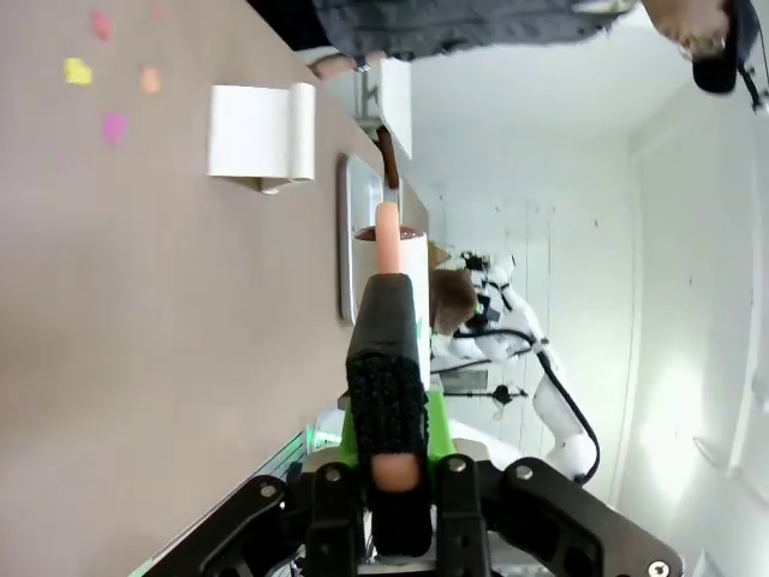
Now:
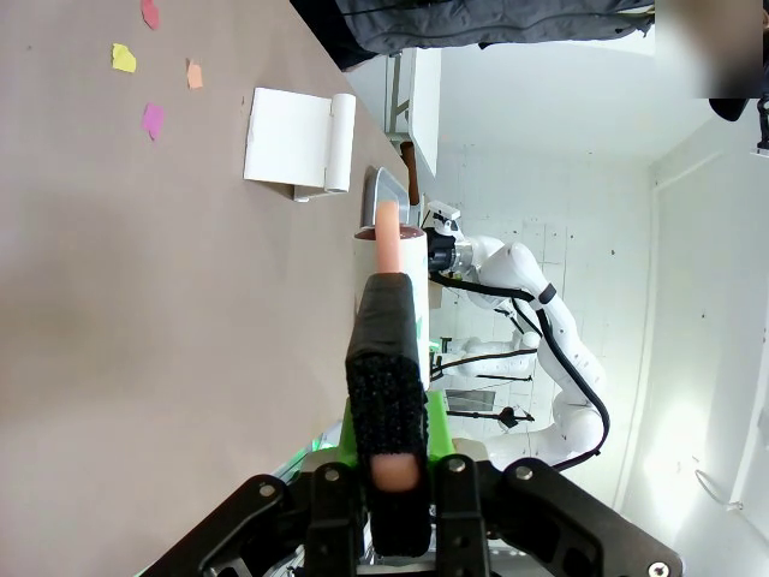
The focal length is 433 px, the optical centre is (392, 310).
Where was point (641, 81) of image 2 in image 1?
[613, 51]
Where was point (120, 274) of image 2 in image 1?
[90, 280]
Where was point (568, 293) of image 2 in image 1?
[554, 268]
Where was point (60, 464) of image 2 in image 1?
[46, 469]
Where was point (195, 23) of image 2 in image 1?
[147, 28]
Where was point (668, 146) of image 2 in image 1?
[645, 115]
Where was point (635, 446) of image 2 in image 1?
[631, 415]
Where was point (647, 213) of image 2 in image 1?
[628, 183]
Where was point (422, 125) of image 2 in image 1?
[393, 109]
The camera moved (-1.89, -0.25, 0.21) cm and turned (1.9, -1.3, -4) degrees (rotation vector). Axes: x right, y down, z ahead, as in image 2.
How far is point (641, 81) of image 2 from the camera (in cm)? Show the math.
Same point in image 1: (613, 51)
Lens distortion: too large to triangulate
Estimated depth ≈ 206.3 cm
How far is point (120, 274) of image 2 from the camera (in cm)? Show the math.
Same point in image 1: (90, 280)
Lens distortion: too large to triangulate
Estimated depth ≈ 26.7 cm
